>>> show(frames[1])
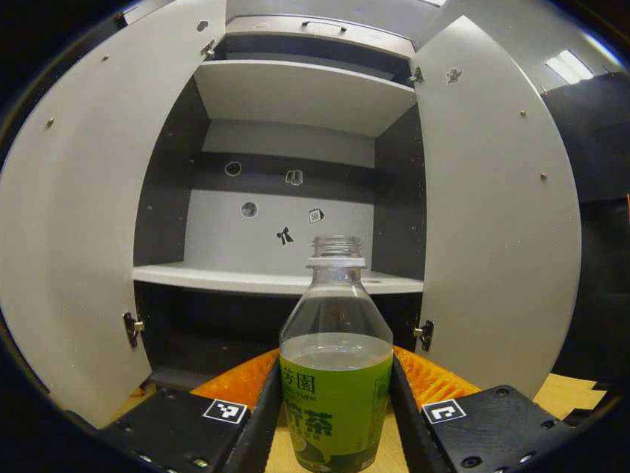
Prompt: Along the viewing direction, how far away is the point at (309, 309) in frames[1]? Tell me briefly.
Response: Approximately 10.9 cm.

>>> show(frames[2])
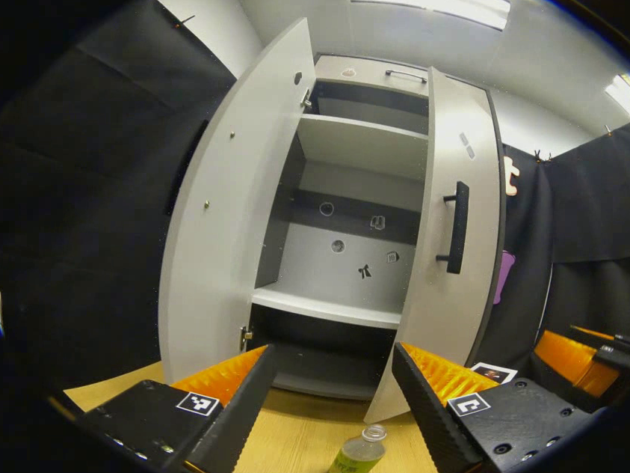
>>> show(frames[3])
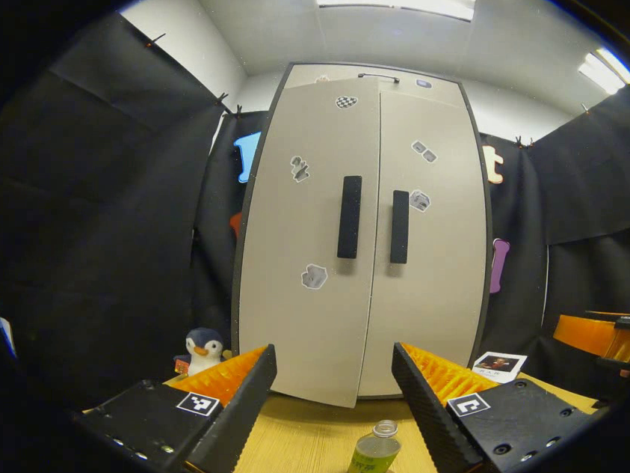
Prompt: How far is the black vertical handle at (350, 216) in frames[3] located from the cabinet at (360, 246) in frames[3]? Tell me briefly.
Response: It's about 5.6 cm.

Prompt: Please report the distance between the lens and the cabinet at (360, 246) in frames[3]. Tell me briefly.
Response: Estimated at 37.9 cm.

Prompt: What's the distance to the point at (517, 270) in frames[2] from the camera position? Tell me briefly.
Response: It's 83.0 cm away.

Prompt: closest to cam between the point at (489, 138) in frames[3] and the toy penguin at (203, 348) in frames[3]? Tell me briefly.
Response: It's the toy penguin at (203, 348) in frames[3].

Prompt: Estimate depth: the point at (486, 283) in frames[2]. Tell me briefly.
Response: 37.7 cm from the camera.

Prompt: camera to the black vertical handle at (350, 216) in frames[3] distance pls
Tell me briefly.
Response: Close to 37.7 cm.

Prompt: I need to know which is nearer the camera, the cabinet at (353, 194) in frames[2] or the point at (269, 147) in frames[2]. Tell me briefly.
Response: The point at (269, 147) in frames[2] is the nearer one.

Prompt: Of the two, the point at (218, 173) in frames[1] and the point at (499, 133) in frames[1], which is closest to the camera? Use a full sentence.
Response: It looks like the point at (499, 133) in frames[1] is nearer.

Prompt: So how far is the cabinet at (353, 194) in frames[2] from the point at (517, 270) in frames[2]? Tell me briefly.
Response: About 90.3 cm.

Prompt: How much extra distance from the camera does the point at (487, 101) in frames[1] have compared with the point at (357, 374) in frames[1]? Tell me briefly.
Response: Close to 12.0 cm.

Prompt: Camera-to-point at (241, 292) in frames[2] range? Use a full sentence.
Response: The camera is 35.8 cm from the point at (241, 292) in frames[2].

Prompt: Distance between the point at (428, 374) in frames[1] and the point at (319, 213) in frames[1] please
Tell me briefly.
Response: 51.8 cm or so.

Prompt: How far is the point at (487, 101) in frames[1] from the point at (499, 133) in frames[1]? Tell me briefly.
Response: About 6.3 cm.

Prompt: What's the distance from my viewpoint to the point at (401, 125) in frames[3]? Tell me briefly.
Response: 40.6 cm or so.

